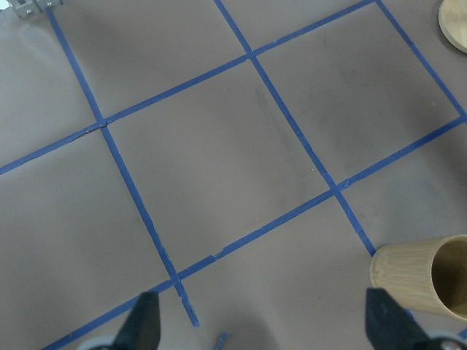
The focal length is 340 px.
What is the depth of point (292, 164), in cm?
47.5
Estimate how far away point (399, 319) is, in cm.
11.8
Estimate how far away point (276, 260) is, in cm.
44.1
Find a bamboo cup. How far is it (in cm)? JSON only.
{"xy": [424, 273], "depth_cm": 32.6}
